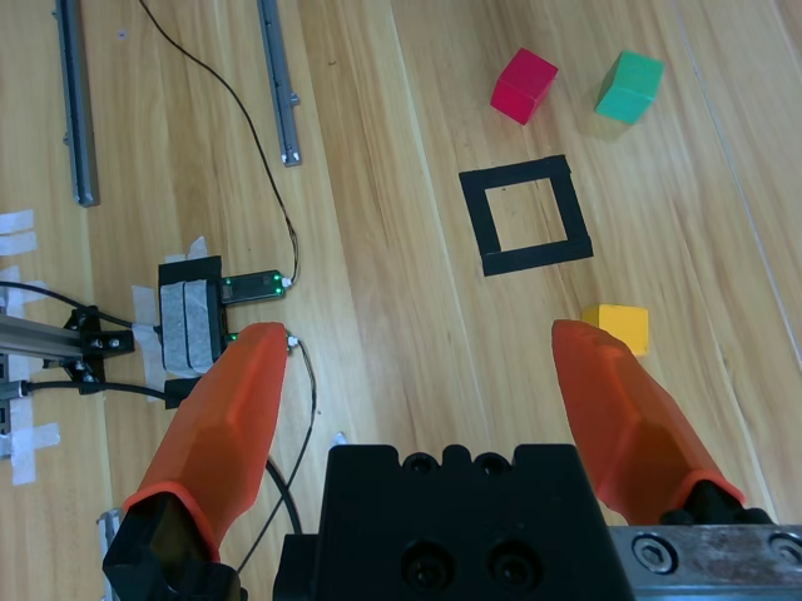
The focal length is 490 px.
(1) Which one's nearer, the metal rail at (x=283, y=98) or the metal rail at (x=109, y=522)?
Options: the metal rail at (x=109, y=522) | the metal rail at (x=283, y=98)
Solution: the metal rail at (x=109, y=522)
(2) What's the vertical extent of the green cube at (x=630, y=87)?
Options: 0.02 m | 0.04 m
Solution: 0.04 m
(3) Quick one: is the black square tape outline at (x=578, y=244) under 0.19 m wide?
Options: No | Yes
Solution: Yes
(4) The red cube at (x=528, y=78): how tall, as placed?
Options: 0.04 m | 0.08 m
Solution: 0.04 m
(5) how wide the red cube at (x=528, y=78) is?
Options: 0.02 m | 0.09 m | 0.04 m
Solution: 0.04 m
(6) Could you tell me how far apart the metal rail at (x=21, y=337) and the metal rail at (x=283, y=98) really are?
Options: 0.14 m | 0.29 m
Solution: 0.29 m
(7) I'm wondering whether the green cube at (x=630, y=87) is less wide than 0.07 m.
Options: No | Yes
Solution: Yes
